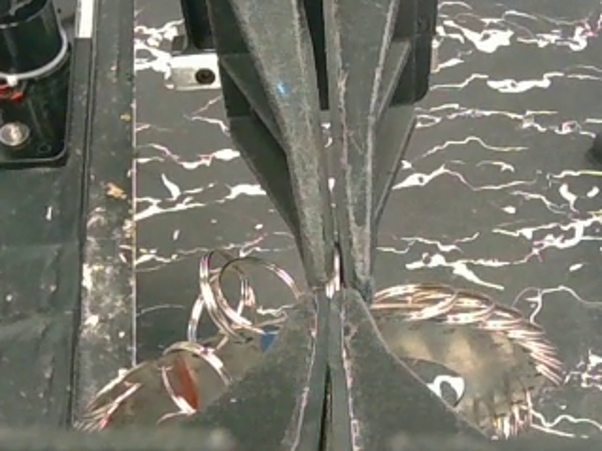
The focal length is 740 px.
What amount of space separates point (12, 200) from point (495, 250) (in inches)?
12.75

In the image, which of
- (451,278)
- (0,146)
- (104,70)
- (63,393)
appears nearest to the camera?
(63,393)

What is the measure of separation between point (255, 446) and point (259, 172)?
0.429 ft

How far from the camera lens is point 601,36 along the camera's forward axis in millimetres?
622

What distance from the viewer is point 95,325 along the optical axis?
46.5 centimetres

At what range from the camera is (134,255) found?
47.9cm

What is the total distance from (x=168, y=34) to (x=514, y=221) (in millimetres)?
305

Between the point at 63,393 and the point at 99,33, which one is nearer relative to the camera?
the point at 63,393

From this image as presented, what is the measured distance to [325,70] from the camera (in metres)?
0.17

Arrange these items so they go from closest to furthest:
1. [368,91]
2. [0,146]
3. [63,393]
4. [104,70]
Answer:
[368,91] → [63,393] → [0,146] → [104,70]

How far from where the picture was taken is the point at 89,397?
436mm

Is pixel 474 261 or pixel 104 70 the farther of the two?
pixel 104 70

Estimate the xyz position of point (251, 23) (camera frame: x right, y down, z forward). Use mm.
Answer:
(-11, -44, 163)

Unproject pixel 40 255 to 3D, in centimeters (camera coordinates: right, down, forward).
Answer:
(-16.5, 1.9, 47.9)

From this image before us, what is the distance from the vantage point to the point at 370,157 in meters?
0.16

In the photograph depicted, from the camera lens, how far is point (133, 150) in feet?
1.75

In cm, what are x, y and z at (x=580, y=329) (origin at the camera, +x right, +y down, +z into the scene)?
(17.9, 6.6, 46.6)

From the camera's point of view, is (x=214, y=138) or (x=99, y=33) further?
(x=99, y=33)

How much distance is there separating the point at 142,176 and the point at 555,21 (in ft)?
1.24

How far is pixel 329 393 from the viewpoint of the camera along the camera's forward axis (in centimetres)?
9.4

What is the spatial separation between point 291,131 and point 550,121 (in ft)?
1.48

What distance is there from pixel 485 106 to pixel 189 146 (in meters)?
0.23

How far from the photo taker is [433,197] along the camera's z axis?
0.52 m
